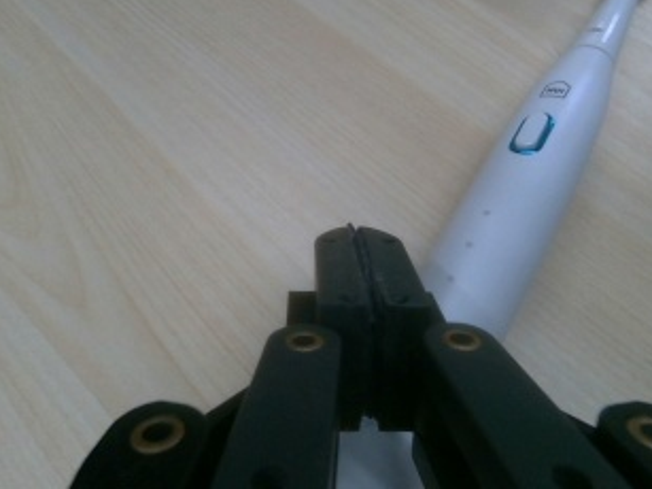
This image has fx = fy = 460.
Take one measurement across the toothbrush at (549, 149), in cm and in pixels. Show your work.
True size ≈ 2.5 cm
Endpoints: (506, 127), (583, 166)
Size in pixels = √((583 − 506)² + (166 − 127)²) = 86 px
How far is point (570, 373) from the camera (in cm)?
12.1
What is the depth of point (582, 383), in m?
0.120
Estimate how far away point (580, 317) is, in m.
0.127
